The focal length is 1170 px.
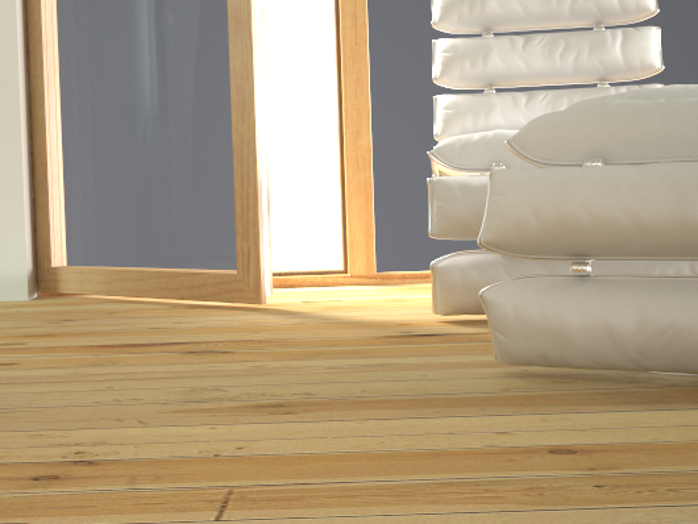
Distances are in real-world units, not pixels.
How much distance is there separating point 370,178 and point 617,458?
2330 mm

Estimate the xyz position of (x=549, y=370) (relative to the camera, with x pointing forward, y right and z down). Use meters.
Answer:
(1.77, 0.30, 0.16)

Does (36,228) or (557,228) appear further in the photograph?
(36,228)

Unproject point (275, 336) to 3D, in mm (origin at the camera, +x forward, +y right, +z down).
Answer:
(2276, -143, 145)

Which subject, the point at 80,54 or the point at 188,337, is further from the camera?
the point at 80,54

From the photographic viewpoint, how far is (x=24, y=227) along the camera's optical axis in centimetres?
328

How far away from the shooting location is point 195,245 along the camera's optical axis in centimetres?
295

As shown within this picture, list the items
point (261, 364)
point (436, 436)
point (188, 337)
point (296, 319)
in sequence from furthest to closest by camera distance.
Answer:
1. point (296, 319)
2. point (188, 337)
3. point (261, 364)
4. point (436, 436)

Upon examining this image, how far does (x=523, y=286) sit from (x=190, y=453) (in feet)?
2.10

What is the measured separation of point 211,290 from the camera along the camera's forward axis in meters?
2.90

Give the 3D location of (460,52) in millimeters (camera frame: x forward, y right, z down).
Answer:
(3013, 283, -538)

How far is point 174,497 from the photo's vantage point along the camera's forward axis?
1.07 meters

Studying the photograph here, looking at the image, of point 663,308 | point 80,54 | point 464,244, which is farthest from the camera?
point 464,244

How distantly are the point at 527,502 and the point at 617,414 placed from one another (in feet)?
1.39

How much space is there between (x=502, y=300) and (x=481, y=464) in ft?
1.79

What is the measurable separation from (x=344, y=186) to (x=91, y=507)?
253 centimetres

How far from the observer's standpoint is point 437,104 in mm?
3012

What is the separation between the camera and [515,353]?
5.60ft

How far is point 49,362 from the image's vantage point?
1978mm

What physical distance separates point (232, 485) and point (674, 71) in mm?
2771

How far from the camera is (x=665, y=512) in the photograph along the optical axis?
39.2 inches

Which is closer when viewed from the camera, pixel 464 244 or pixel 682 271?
pixel 682 271

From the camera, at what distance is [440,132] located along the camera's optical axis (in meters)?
2.98
